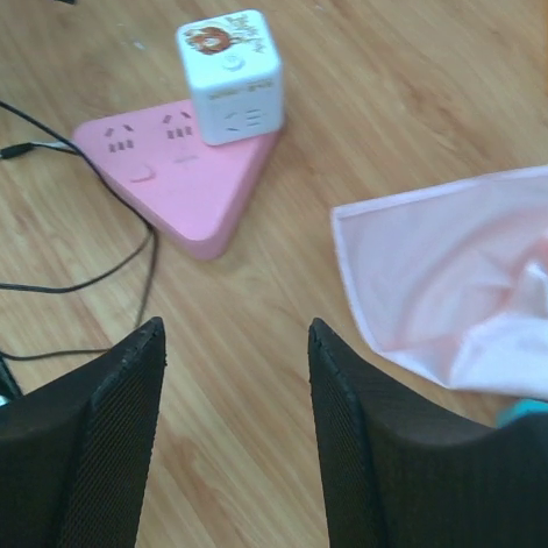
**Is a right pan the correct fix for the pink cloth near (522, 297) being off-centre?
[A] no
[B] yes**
B

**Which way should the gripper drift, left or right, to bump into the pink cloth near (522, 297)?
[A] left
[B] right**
B

